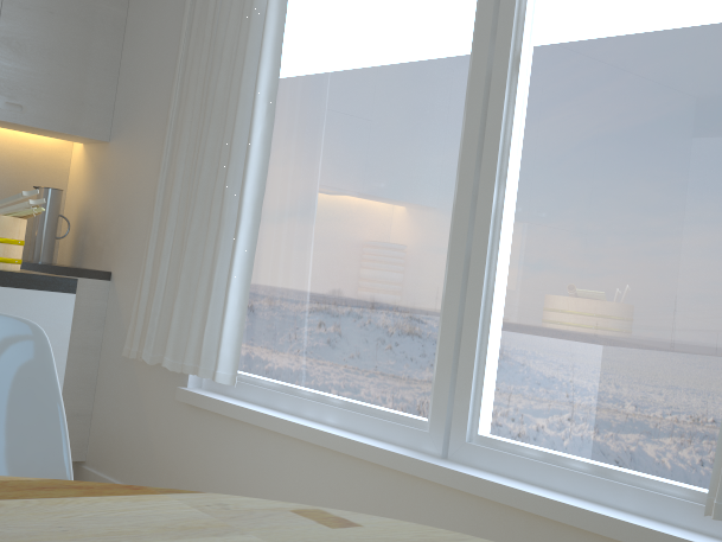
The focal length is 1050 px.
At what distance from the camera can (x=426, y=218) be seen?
3.36 metres

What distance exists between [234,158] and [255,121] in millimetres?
162

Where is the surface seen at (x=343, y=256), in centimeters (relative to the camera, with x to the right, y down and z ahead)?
(-6, -5, 366)

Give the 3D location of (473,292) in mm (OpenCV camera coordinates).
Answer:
(334, 62, 3130)

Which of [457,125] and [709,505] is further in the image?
[457,125]

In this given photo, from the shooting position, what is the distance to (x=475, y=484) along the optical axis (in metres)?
2.91

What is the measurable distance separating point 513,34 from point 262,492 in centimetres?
178

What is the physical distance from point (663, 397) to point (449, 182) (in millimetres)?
995

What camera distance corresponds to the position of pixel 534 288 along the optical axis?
3.00 metres

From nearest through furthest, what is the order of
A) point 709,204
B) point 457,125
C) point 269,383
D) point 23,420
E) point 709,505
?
point 23,420 < point 709,505 < point 709,204 < point 457,125 < point 269,383

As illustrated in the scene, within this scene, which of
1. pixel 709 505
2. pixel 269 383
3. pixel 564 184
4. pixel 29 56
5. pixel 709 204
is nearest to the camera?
pixel 709 505

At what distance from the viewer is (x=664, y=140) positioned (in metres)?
2.72

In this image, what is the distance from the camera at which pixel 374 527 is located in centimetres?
131

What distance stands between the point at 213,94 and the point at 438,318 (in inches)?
55.5

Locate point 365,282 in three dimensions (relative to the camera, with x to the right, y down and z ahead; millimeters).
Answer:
(16, 39, 3551)

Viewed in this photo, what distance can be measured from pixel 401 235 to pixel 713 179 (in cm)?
112

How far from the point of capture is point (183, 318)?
399cm

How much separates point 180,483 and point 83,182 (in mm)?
1695

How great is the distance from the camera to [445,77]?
3.36 m

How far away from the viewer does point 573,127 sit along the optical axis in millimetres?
2952

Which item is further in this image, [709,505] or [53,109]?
[53,109]

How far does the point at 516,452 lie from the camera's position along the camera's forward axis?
2973 millimetres

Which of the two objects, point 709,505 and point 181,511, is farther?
point 709,505
